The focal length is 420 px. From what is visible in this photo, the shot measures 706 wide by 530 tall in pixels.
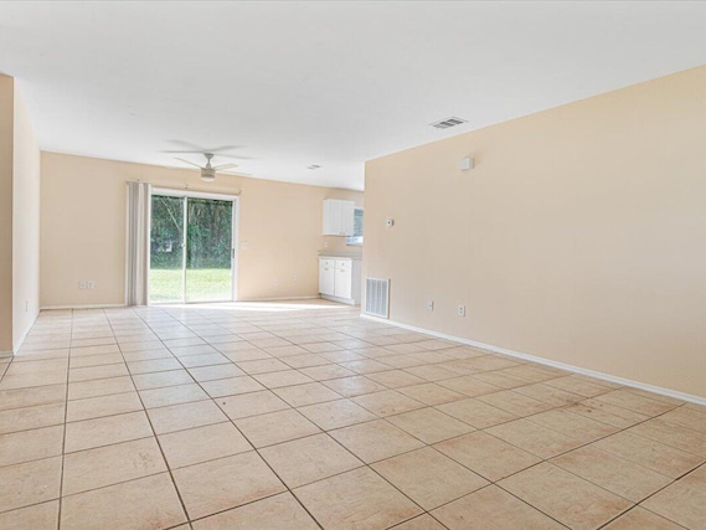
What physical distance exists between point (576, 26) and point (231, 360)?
353 cm

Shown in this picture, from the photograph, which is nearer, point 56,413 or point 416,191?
point 56,413

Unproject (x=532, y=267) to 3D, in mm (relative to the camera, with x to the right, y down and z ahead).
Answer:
(1722, 24, 4025)

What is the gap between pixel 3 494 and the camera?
1642mm

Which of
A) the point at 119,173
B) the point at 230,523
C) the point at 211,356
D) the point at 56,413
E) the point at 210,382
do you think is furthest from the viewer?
the point at 119,173

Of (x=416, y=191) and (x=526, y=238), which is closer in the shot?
(x=526, y=238)

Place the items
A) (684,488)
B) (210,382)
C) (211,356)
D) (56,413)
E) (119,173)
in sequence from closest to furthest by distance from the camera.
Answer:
(684,488)
(56,413)
(210,382)
(211,356)
(119,173)

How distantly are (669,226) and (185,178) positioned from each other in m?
6.87

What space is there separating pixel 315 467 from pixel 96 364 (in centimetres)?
250

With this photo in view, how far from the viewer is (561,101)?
3693mm

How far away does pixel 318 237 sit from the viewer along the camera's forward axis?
29.2ft

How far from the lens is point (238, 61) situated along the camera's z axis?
3072mm

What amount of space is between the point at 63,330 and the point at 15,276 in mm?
1281

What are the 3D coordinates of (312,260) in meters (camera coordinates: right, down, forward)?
(-0.87, -0.10, 8.84)

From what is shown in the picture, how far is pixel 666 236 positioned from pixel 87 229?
7.35 metres

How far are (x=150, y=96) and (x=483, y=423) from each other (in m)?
3.83

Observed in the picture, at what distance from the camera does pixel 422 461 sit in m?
2.03

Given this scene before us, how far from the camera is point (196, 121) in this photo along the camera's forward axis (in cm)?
450

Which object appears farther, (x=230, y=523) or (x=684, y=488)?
(x=684, y=488)

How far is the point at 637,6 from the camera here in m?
2.32

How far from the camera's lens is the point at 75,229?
642 cm

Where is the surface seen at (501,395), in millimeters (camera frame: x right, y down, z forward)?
(1070, 938, 3020)

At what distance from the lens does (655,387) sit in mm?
3179
